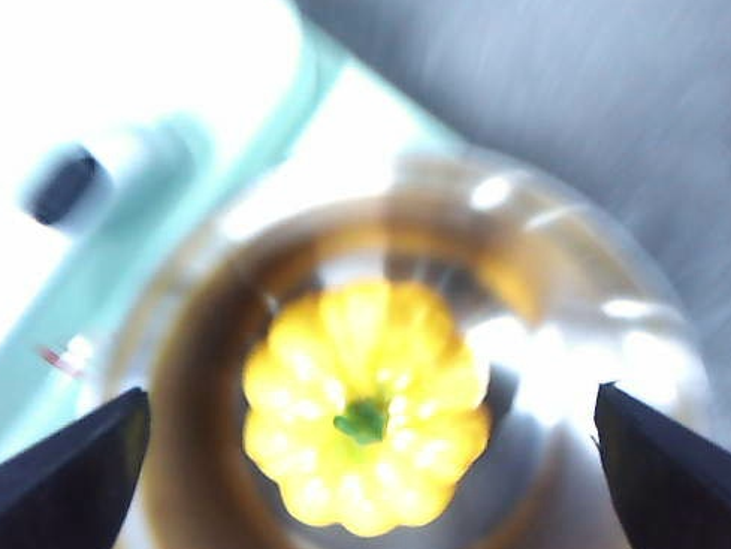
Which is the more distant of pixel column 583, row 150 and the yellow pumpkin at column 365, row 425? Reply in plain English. Pixel column 583, row 150, it's more distant.
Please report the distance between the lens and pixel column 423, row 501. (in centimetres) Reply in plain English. Close to 21.1 cm.
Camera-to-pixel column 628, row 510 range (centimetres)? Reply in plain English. 10.9 cm, roughly.
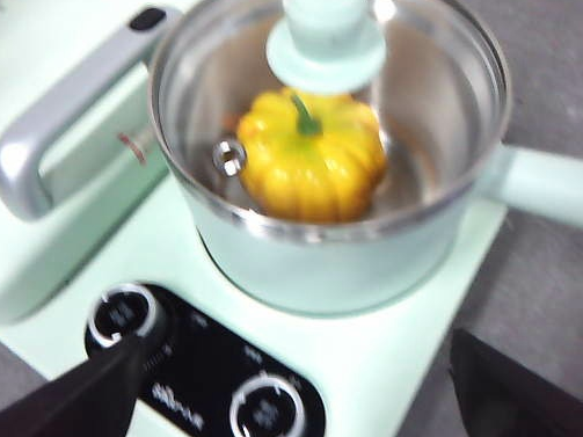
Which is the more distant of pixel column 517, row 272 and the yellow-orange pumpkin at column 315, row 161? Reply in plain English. Pixel column 517, row 272, it's more distant.
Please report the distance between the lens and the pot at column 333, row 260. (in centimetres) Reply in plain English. Close to 21.3 cm.
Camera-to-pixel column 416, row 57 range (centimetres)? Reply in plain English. 25.6 cm, roughly.
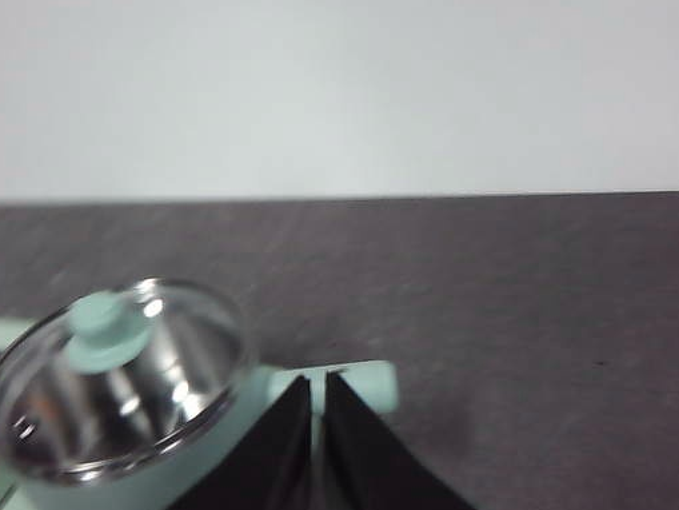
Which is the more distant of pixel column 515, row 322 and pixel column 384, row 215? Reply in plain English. Pixel column 384, row 215, it's more distant.
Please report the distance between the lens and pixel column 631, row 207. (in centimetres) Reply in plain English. Close to 68.6 cm.
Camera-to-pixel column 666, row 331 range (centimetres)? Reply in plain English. 51.9 cm, roughly.
